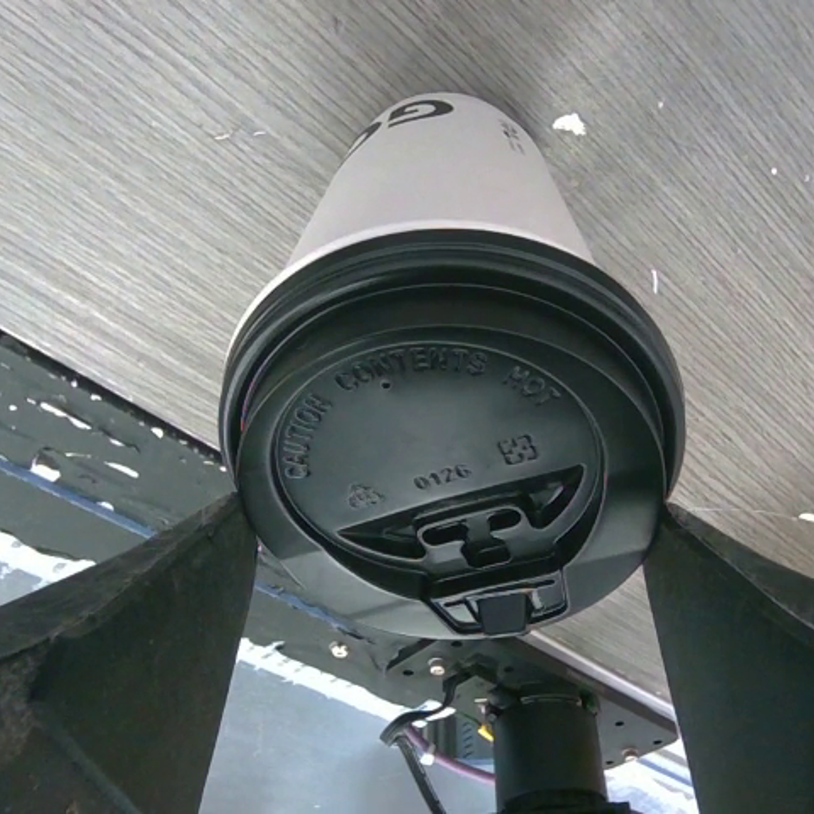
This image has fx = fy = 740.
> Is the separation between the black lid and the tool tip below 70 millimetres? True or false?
True.
